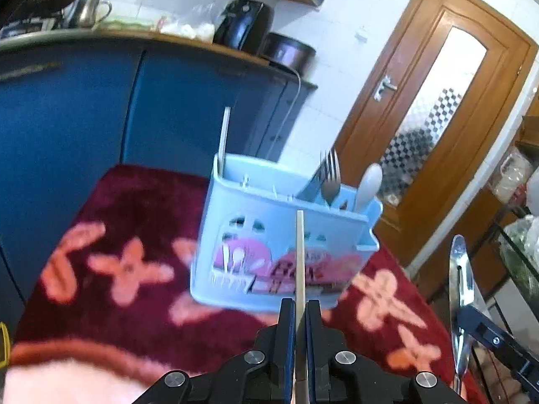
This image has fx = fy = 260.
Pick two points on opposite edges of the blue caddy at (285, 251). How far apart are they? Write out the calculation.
True size ~ 15.6 cm
Edges: (276, 312), (297, 172)
Size in pixels = sqrt((297 - 276)**2 + (312 - 172)**2) = 142 px
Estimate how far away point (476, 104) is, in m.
1.131
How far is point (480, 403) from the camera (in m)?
0.256
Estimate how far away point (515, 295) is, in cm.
59.6
